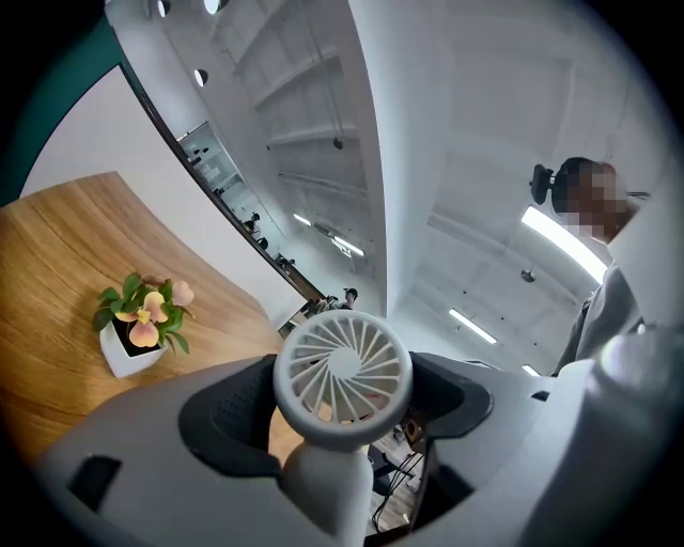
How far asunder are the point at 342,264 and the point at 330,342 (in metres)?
5.577

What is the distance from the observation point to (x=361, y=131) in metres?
1.052

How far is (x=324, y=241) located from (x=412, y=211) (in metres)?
4.291

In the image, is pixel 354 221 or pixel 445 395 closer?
pixel 445 395

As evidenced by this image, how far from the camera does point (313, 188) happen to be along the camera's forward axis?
4567 millimetres

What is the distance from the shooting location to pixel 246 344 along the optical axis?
471 mm

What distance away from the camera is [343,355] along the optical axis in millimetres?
93

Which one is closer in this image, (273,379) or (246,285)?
(273,379)

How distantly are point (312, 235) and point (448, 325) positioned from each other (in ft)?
18.256

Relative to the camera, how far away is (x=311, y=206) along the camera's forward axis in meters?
5.628

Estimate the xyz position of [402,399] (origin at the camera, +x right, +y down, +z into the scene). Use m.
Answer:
(0.034, 0.067, 0.074)

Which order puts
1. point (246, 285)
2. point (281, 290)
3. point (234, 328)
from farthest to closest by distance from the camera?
1. point (281, 290)
2. point (246, 285)
3. point (234, 328)

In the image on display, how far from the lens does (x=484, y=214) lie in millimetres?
1950

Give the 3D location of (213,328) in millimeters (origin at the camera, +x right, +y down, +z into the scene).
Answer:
(-359, 142, 375)

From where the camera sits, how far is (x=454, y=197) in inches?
85.25

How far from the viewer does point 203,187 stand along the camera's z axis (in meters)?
0.504

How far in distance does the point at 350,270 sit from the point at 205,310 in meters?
5.130

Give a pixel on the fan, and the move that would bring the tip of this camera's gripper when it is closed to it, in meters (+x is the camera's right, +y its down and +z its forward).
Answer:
[342, 374], offset (-0.007, 0.003, -0.024)
